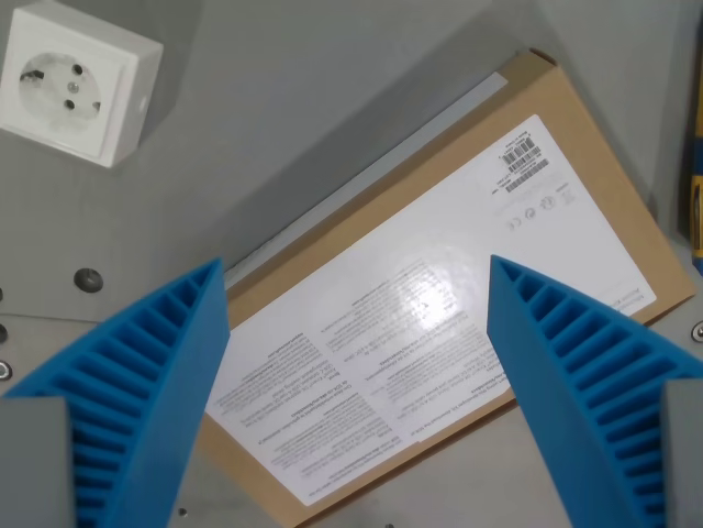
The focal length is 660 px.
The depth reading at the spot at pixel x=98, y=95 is 0.345 m.
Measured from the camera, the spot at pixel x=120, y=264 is 0.423 m away.
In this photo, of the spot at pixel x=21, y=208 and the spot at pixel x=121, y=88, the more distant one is the spot at pixel x=21, y=208.
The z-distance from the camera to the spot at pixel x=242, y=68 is 0.371 m.
